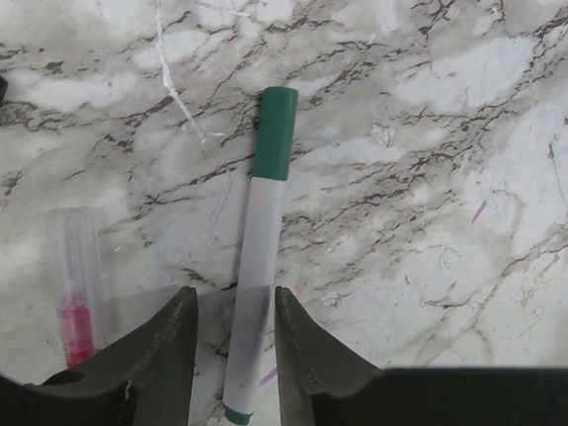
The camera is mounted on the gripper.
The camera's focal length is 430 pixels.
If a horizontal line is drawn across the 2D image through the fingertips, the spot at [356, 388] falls below it.
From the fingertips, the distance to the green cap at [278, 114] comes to 6.3 centimeters.
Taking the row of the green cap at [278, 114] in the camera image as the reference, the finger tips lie below it.
